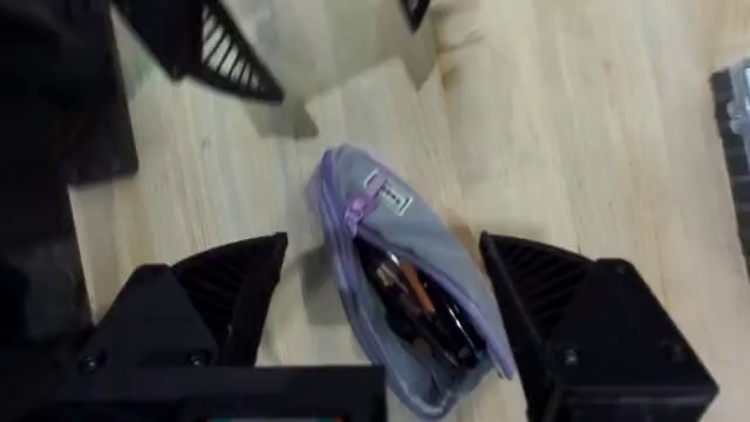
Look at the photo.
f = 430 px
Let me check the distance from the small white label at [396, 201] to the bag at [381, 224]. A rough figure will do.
0.04 m
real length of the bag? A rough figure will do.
0.23 m
